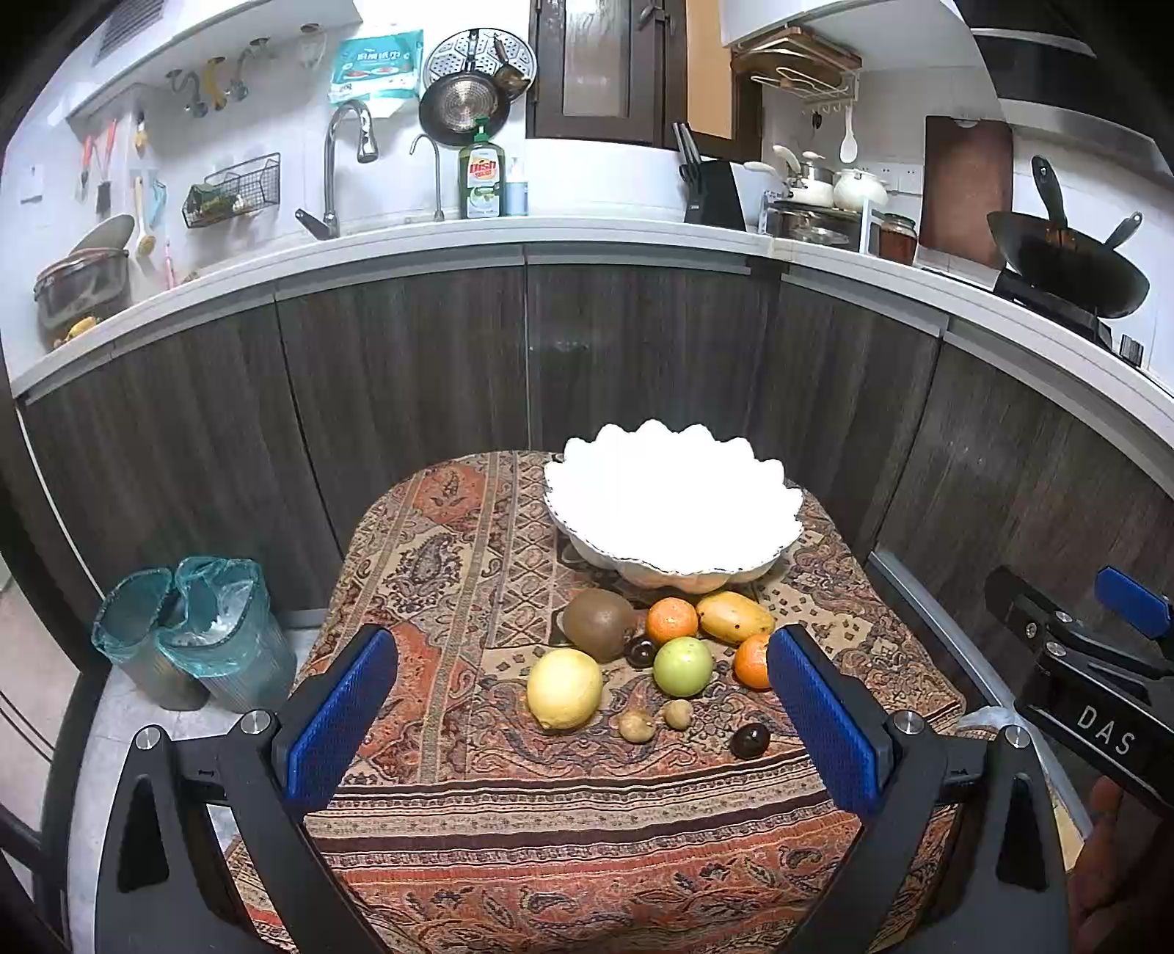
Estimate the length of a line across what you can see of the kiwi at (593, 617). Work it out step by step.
Real size ≈ 5.6 cm
Endpoints: (570, 602), (627, 640)
Size in pixels = √((627 − 570)² + (640 − 602)²) = 69 px
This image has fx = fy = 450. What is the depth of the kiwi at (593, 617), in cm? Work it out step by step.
Distance = focal length × real size ÷ size in pixels = 450 × 5.6 ÷ 69 = 36.5 cm
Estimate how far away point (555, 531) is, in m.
0.513
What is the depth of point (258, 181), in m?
0.699
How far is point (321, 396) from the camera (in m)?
0.632
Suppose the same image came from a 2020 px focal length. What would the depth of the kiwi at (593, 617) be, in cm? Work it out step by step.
Distance = focal length × real size ÷ size in pixels = 2020 × 5.6 ÷ 69 = 163.9 cm
